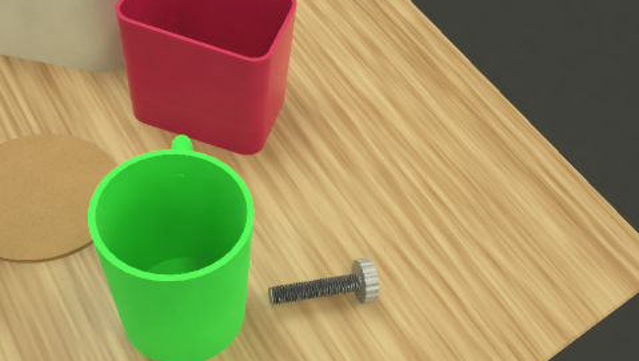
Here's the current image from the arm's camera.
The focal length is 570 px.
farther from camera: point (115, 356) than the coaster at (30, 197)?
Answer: No.
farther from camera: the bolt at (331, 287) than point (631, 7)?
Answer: No.
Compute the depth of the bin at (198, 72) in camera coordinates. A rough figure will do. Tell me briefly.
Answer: The depth is 37 centimetres.
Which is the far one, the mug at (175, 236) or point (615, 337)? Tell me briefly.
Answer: Point (615, 337) sits farther back.
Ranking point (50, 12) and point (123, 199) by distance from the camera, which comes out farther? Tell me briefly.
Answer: That's point (50, 12).
